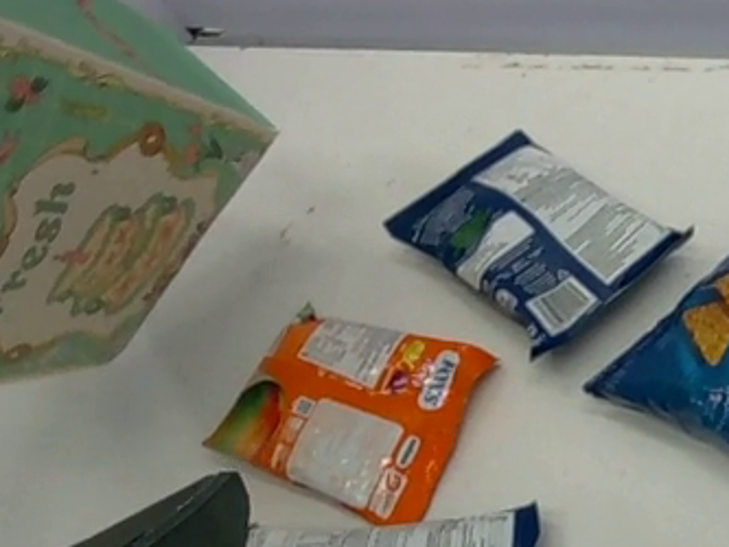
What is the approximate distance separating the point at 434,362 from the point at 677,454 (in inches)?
6.71

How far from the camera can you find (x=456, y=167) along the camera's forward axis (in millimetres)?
705

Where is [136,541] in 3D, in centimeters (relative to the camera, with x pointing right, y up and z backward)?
(-2.8, -3.4, -11.0)

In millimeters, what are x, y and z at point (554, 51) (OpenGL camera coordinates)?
(172, 199, -782)

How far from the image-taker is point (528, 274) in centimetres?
55.5

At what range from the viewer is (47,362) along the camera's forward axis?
1.813 feet

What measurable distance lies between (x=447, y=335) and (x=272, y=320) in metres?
0.151

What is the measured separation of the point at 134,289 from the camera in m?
0.579

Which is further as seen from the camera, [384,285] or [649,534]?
[384,285]

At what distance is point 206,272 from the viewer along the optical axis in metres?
0.746

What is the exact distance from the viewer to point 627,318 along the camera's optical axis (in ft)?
1.774

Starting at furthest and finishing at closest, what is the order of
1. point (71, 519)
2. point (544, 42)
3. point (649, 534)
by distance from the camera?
point (544, 42) → point (71, 519) → point (649, 534)

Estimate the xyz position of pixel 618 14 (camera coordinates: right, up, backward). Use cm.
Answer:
(21.7, 22.2, -73.7)

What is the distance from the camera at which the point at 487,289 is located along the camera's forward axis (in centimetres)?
56.2

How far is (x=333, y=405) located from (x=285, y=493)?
6.6 cm

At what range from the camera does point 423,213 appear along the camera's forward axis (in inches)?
24.98

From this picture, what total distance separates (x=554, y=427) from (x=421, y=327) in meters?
0.135

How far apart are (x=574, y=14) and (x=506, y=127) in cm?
13.9

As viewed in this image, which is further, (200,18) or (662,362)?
(200,18)

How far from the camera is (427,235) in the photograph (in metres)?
0.618

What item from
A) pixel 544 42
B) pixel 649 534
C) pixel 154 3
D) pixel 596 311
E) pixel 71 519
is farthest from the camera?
pixel 154 3

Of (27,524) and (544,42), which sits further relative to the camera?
(544,42)

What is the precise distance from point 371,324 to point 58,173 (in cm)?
24.6
